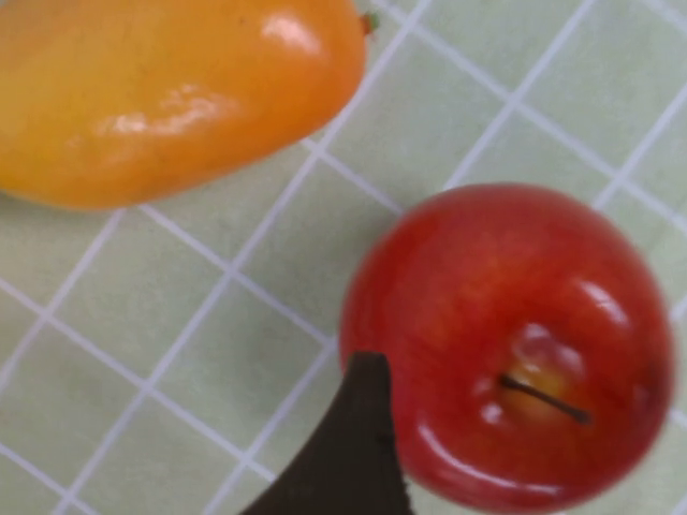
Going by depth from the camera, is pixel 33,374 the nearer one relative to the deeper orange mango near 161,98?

nope

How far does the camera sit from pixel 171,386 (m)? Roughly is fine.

0.21 m

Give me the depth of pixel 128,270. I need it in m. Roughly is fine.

0.21 m

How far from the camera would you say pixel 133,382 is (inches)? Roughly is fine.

8 in

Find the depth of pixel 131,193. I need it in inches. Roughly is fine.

7 in

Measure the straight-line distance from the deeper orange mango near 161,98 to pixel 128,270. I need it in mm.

69 mm

